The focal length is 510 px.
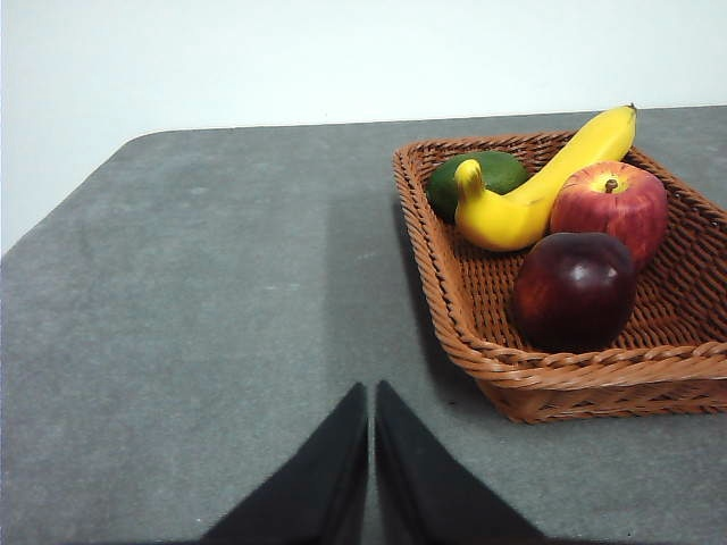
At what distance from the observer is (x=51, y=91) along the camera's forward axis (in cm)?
65.4

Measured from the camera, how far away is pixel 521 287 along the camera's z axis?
0.283 metres

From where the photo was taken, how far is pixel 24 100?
65.7 cm

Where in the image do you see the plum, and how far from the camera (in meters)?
(573,290), 0.259 meters

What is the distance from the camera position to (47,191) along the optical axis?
0.726 meters

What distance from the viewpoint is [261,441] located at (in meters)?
0.258

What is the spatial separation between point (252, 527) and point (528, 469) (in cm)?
20.1

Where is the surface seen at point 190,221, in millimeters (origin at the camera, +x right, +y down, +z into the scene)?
(-163, -46, 463)

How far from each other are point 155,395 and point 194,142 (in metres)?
0.451

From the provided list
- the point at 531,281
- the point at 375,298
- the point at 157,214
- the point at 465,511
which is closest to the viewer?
the point at 465,511

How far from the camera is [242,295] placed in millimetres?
364

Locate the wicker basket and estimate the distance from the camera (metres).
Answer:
(477, 341), 0.220 metres

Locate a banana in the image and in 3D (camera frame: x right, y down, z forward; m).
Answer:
(539, 183), at (0.121, -0.066, 0.377)

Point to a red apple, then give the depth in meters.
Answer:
[610, 204], 0.313 meters

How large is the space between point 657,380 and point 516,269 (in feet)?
0.537

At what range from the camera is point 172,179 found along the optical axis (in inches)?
21.67

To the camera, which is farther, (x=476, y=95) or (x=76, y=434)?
(x=476, y=95)

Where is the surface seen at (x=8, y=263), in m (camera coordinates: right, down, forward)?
(-0.288, -0.007, 0.410)

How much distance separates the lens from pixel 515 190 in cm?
37.5

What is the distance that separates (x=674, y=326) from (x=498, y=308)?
10.2 cm

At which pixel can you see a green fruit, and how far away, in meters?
(501, 169), 0.400 meters

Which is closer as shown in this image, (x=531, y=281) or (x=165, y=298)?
(x=531, y=281)
